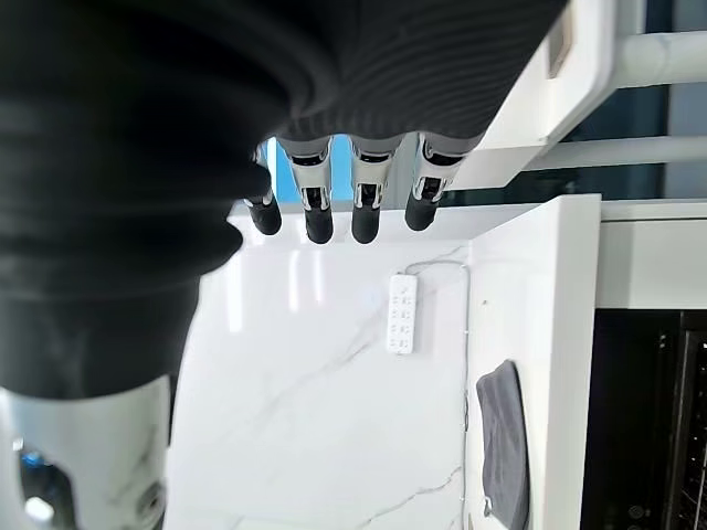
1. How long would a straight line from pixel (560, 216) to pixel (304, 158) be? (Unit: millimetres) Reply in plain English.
Close to 366 millimeters.
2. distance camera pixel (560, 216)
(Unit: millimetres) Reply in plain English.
Its depth is about 387 millimeters.
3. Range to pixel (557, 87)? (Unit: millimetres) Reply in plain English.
Pixel (557, 87) sits about 548 millimeters away.
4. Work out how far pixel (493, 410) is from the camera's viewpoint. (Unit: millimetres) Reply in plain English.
Maybe 583 millimeters.
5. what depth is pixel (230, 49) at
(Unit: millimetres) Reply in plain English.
51 millimeters from the camera.
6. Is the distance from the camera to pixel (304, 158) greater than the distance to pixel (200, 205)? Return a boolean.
True
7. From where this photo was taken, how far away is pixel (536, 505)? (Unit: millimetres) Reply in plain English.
429 millimeters.
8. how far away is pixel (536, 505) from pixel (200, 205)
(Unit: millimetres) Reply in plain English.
roughly 541 millimeters
